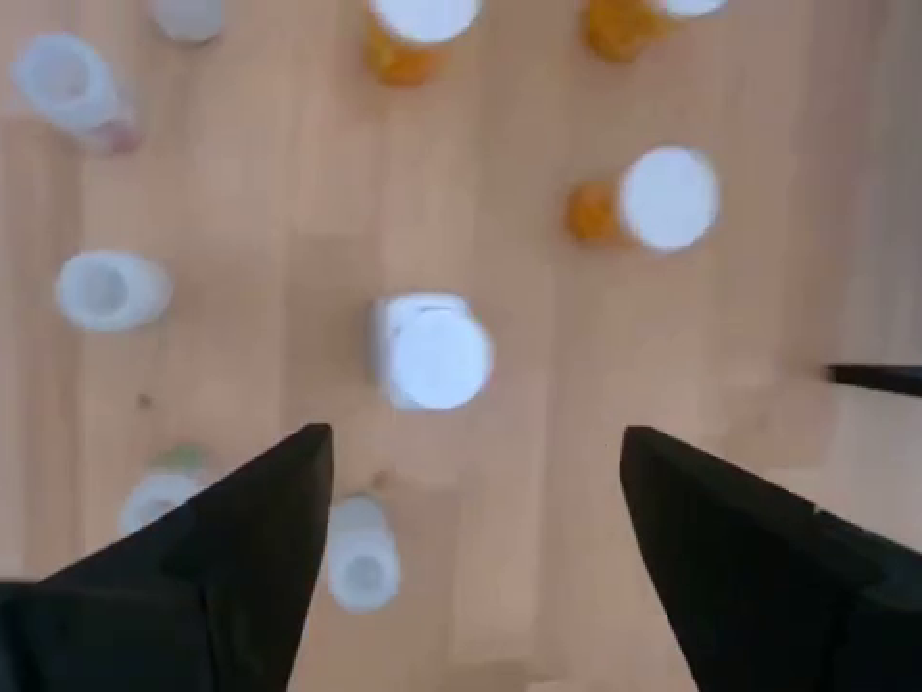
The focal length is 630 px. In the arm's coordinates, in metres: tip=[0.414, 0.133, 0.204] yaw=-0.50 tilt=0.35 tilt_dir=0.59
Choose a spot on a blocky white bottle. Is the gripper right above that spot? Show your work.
Blocky white bottle: at (431, 354)
Where the gripper would land: (390, 378)
Error right in the image ~ 0.015 m
Error up in the image ~ 0.010 m
Image right, in the arm's axes = (cos(yaw), sin(yaw)) = (cos(-0.50), sin(-0.50)) = (0.878, -0.479)
Image up, in the arm's axes = (-sin(yaw), cos(yaw)) = (0.479, 0.878)
Move = error right * image right + error up * image up = 0.015 * (0.878, -0.479) + 0.010 * (0.479, 0.878) = (0.018, 0.002) m
Target = tip + move = (0.414, 0.133) + (0.018, 0.002) = (0.432, 0.135) m
Length of the move = sqrt(0.018**2 + 0.002**2) = 0.018 m
Lined up (within 0.02 m)? 0.018 < 0.02, so yes
